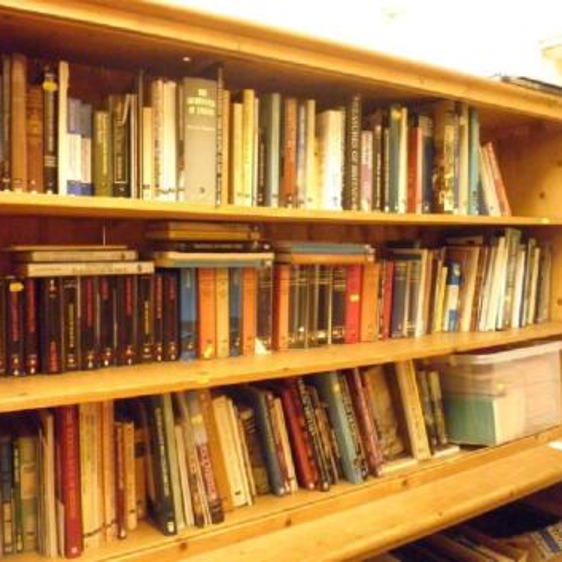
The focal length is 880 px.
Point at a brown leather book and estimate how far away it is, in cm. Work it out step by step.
Pixel: (18, 123)
Edges: (18, 54), (19, 190)
Size in pixels = √((19 - 18)² + (190 - 54)²) = 136 px
Real size ≈ 23.0 cm
Depth = focal length × real size / size in pixels = 880 × 23.0 / 136 = 148.8 cm
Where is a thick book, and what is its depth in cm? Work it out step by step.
Pixel: (83, 268)
Edges: (15, 269), (153, 268)
Size in pixels = √((153 - 15)² + (269 - 268)²) = 138 px
Real size ≈ 24.9 cm
Depth = focal length × real size / size in pixels = 880 × 24.9 / 138 = 158.8 cm
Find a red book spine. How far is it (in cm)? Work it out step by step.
Pixel: (70, 480)
Edges: (66, 406), (74, 558)
Size in pixels = √((74 - 66)² + (558 - 406)²) = 152 px
Real size ≈ 26.4 cm
Depth = focal length × real size / size in pixels = 880 × 26.4 / 152 = 152.8 cm
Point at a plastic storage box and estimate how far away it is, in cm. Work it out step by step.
Pixel: (502, 394)
Edges: (444, 409), (561, 376)
Size in pixels = √((561 - 444)² + (409 - 376)²) = 122 px
Real size ≈ 29.2 cm
Depth = focal length × real size / size in pixels = 880 × 29.2 / 122 = 210.6 cm
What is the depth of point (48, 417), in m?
1.53
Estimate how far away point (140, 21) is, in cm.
147.5
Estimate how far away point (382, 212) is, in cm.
185.3
